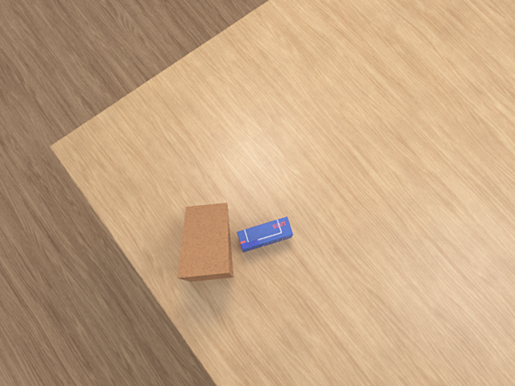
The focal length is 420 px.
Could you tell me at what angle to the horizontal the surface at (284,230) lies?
approx. 0°
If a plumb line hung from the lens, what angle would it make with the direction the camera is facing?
approx. 15°
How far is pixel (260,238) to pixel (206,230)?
approx. 86 mm
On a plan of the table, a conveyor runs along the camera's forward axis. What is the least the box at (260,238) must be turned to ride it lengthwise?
approx. 73°
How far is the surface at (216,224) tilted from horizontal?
approx. 43°
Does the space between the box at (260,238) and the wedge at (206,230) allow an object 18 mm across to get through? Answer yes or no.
no
